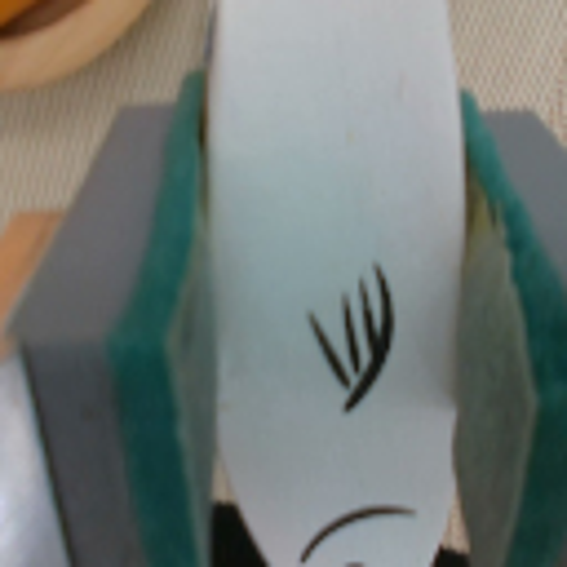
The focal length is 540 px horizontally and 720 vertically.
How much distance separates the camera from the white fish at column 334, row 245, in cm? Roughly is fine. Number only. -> 7
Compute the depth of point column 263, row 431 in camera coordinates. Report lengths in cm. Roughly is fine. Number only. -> 8
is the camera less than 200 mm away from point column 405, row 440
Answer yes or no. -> Yes.
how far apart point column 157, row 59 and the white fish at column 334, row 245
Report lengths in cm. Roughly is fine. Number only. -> 11
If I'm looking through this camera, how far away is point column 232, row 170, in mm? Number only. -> 72
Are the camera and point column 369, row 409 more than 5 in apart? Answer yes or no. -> No.
